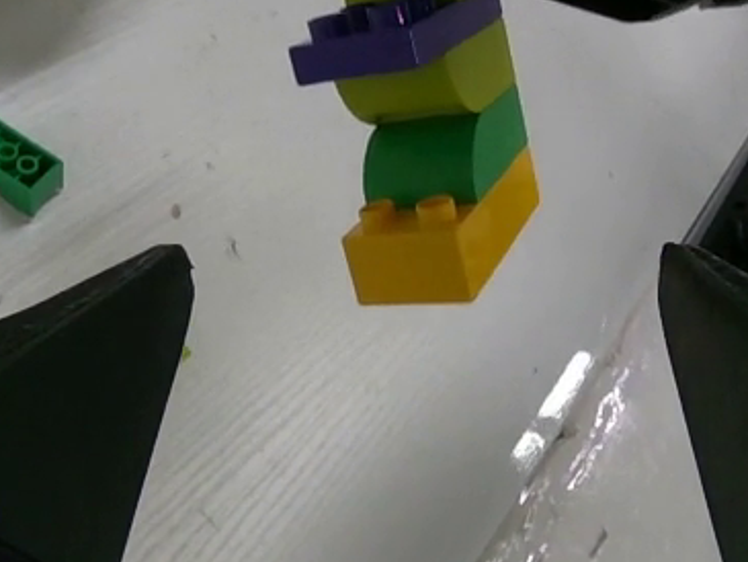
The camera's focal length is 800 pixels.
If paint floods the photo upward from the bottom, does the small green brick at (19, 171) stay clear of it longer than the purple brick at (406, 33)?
no
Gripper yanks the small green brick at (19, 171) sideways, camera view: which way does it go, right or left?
right
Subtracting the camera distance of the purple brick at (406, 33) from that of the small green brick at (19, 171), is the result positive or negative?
positive
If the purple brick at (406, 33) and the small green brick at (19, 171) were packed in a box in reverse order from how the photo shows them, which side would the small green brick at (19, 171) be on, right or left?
right
